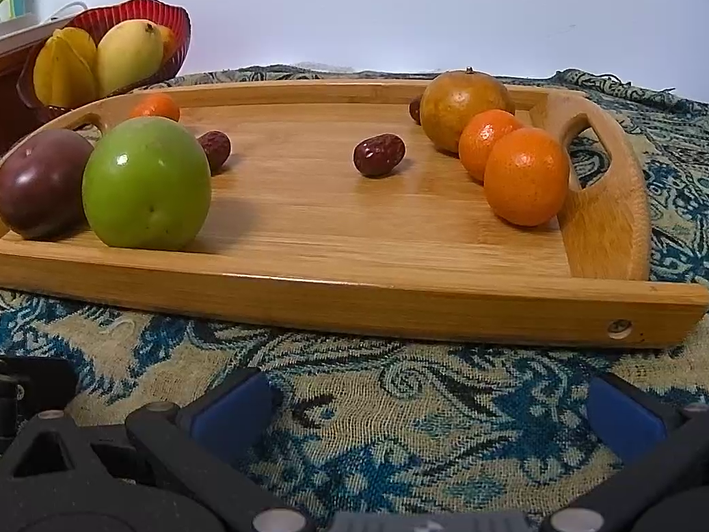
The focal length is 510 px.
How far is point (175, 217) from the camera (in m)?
0.18
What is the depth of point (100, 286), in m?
0.18
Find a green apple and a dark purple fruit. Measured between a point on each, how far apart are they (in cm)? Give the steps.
Green apple: at (145, 176), depth ≈ 17.0 cm
Dark purple fruit: at (377, 155), depth ≈ 25.9 cm
Offset in the image plane ≈ 8.3 cm
Depth offset = 25.9 − 17.0 = 8.9 cm
Straight-line distance = √(offset in the image plane² + depth offset²) = √(8.3² + 8.9²) = 12.2 cm
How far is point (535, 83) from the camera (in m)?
0.54
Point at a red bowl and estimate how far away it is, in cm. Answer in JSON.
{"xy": [122, 13], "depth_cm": 52.5}
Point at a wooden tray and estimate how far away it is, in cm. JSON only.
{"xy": [312, 245], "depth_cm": 21.2}
